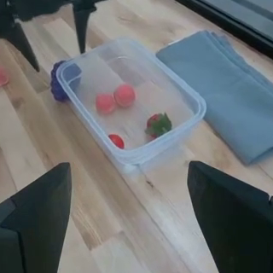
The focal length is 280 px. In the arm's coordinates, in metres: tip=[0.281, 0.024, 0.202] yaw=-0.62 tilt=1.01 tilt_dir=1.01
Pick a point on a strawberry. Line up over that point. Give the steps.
Strawberry: at (156, 124)
Where the gripper would land: (132, 271)
Offset right in the image ~ 0.040 m
Offset up in the image ~ 0.168 m
Image right, in the arm's axes = (cos(yaw), sin(yaw)) = (cos(-0.62), sin(-0.62)) = (0.814, -0.581)
Image up, in the arm's axes = (-sin(yaw), cos(yaw)) = (0.581, 0.814)
Move = offset right * image right + offset up * image up = 0.040 * (0.814, -0.581) + 0.168 * (0.581, 0.814) = (0.130, 0.114) m
Goal = tip + move = (0.281, 0.024) + (0.130, 0.114) = (0.411, 0.138) m
Length of the move = sqrt(0.130**2 + 0.114**2) = 0.173 m
Lined up before the move (within 0.02 m)? 0.173 >= 0.02, so no
